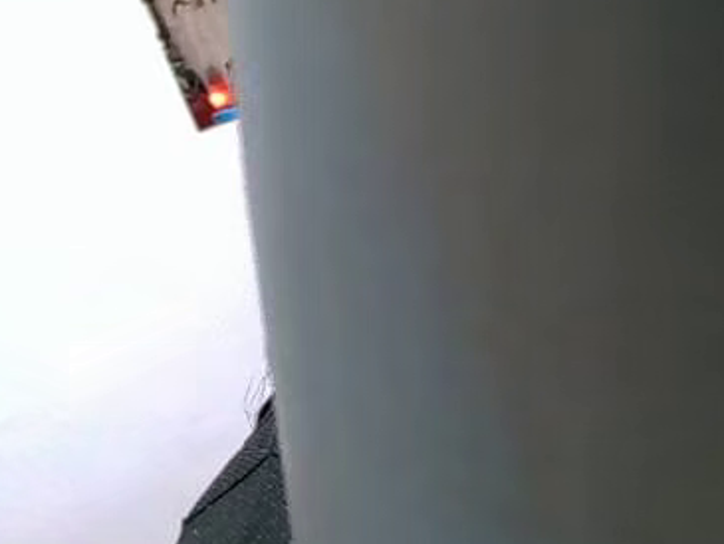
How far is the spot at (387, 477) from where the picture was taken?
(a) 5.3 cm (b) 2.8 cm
a
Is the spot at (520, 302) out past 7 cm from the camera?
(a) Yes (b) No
b
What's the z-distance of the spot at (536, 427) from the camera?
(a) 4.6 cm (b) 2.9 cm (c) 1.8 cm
a
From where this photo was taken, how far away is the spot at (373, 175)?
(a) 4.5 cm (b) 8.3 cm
a
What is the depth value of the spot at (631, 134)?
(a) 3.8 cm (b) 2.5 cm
a
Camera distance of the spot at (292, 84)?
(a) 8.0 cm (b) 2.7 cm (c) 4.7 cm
c
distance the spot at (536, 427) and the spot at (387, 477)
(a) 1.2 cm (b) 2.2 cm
a
